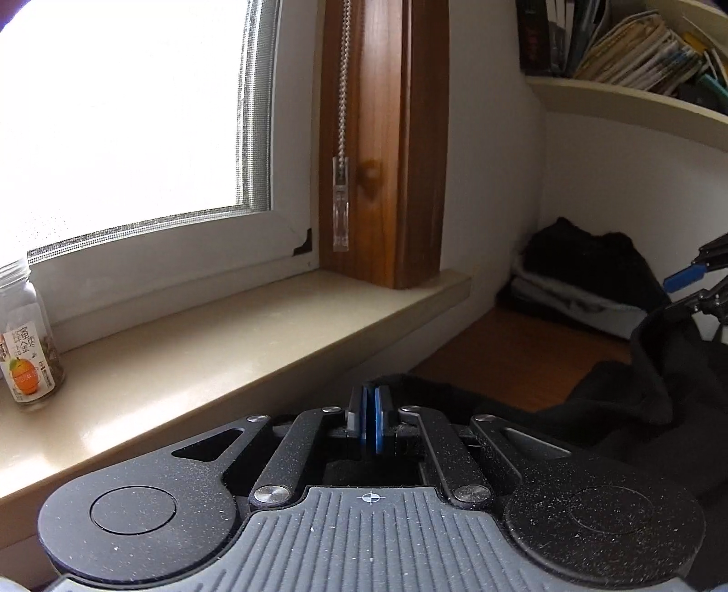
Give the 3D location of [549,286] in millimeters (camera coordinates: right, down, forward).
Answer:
(342, -43, 598)

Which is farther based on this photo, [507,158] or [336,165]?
[507,158]

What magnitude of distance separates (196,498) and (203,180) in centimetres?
29.8

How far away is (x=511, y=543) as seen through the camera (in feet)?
0.151

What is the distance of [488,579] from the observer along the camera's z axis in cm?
3.8

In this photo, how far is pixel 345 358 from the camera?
0.240 meters

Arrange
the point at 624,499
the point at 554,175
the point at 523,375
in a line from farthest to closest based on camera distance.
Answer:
the point at 554,175, the point at 523,375, the point at 624,499

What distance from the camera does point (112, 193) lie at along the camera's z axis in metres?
0.210

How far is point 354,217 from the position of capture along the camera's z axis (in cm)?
33.2

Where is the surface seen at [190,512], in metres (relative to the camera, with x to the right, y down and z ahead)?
(-0.034, 0.039, 0.050)

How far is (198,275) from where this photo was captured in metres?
0.270

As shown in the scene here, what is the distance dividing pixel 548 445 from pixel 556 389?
0.364 m

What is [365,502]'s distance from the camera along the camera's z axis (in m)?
0.058

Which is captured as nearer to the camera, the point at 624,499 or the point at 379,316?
the point at 624,499

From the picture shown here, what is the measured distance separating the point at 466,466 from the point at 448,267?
1.206 feet

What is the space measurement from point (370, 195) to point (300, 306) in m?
0.124

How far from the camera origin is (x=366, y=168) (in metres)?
0.308
